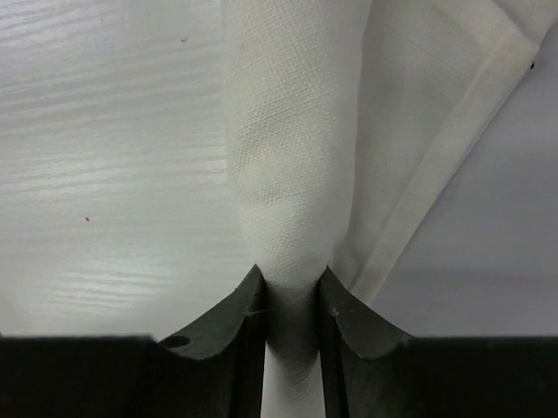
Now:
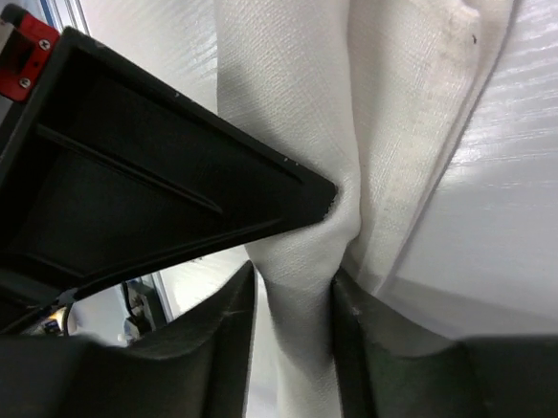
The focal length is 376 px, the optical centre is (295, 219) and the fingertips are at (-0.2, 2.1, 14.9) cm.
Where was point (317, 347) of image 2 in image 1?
[303, 348]
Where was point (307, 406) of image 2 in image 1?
[291, 406]
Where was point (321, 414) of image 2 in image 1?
[303, 416]
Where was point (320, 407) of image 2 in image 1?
[302, 408]
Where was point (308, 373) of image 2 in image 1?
[294, 374]
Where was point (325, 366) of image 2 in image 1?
[309, 368]
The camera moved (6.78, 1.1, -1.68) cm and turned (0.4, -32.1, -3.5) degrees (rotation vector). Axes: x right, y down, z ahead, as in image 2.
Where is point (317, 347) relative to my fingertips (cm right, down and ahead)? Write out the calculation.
Match in image 1: (303, 348)
Lens distortion: small
Without the rotation = (303, 348) rotated by (-0.4, 32.1, 3.5) degrees = (532, 383)
Shift in x = 532 − 317 = 215 px
Pixels from centre = 532 − 295 = 237 px
Depth = (focal length × move right − pixels from centre × move ahead) ÷ shift = (376 × 6.78 − 237 × (-1.68)) ÷ 215 = (2549.28 − (-398.16)) ÷ 215 = 2947.44 ÷ 215 = 13.7 cm
Right of the camera = (x − centre x) × depth ÷ focal length = (317 − 295) × 13.7 ÷ 376 = 0.8 cm
Down from the camera = (y − centre y) × depth ÷ focal length = (347 − 219) × 13.7 ÷ 376 = 4.7 cm
From the fingertips = (right, down, depth) − fingertips = (0.8, 4.7, 13.7) − (-0.2, 2.1, 14.9) = (1.0, 2.6, -1.2) cm
Would the fingertips close on that exact spot? maybe
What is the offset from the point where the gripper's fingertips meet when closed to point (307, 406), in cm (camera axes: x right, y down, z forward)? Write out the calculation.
Match in image 1: (291, 406)
Lens distortion: small
Without the rotation = (291, 406) rotated by (-0.4, 32.1, 3.5) degrees = (511, 447)
Shift in x = 511 − 307 = 204 px
Pixels from centre = 511 − 295 = 216 px
Depth = (focal length × move right − pixels from centre × move ahead) ÷ shift = (376 × 6.78 − 216 × (-1.68)) ÷ 204 = (2549.28 − (-362.88)) ÷ 204 = 2912.16 ÷ 204 = 14.3 cm
Right of the camera = (x − centre x) × depth ÷ focal length = (307 − 295) × 14.3 ÷ 376 = 0.5 cm
Down from the camera = (y − centre y) × depth ÷ focal length = (406 − 219) × 14.3 ÷ 376 = 7.1 cm
From the fingertips = (right, down, depth) − fingertips = (0.5, 7.1, 14.3) − (-0.2, 2.1, 14.9) = (0.7, 5.0, -0.6) cm
Would the fingertips close on that exact spot? no
